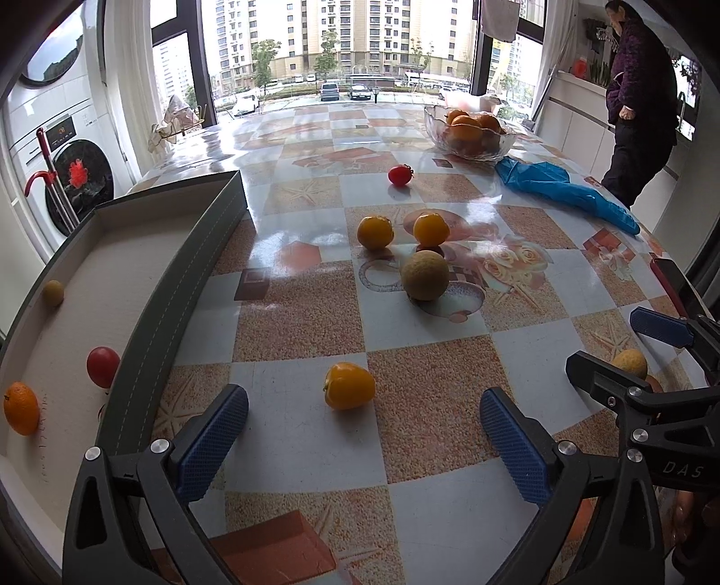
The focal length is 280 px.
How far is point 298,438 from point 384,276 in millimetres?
99

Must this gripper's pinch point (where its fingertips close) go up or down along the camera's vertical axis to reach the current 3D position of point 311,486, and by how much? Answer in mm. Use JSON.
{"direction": "down", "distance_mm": 34}

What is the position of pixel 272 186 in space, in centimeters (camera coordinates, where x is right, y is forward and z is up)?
(-8.5, 23.6, 11.6)

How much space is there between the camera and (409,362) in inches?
4.95

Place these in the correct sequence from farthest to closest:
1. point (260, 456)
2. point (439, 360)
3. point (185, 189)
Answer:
point (185, 189)
point (439, 360)
point (260, 456)

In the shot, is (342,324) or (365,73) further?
(365,73)

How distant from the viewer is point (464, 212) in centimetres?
20.8

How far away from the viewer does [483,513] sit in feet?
0.263

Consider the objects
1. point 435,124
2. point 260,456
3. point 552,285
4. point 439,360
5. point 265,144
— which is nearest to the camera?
point 260,456

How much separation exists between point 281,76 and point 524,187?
317.4 centimetres

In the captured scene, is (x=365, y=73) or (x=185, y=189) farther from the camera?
(x=365, y=73)

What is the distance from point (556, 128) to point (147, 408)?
2.130m

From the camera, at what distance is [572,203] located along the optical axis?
0.763 ft

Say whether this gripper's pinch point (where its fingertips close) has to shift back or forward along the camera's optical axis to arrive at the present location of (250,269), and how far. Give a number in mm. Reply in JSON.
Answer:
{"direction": "forward", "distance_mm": 33}

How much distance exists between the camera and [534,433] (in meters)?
0.070

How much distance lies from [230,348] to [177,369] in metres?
0.033

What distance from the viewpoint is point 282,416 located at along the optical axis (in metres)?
0.108

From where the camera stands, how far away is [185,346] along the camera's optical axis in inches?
5.03

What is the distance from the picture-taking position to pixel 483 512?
80 mm

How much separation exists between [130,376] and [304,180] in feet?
0.724

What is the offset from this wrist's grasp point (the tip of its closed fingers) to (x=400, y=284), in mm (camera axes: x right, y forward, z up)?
(22, 26, 48)

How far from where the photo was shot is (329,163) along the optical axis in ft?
0.876

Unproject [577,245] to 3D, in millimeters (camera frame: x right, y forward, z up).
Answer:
(192, 190, 56)

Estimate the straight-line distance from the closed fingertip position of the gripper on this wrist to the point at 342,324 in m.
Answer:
0.030

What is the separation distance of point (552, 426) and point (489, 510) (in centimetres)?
5.1

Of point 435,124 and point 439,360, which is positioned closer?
point 439,360

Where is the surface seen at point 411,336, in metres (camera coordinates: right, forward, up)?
(0.024, 0.135, -0.014)
